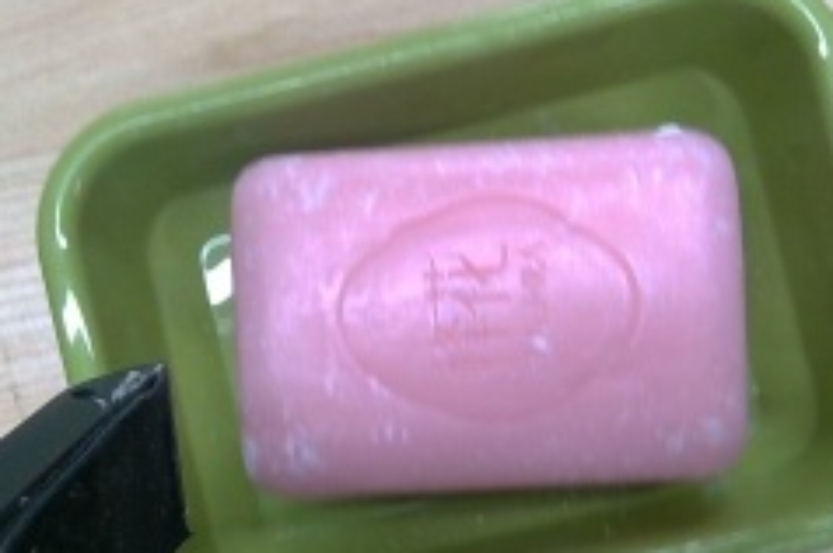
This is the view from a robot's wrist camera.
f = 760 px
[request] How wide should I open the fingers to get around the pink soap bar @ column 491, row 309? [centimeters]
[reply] 5.1
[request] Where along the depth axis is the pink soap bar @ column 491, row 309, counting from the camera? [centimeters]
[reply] 10.9
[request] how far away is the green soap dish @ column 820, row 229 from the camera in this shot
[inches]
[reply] 4.8
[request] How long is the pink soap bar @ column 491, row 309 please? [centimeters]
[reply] 7.6
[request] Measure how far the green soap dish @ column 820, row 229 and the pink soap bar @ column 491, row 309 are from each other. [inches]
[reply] 2.2
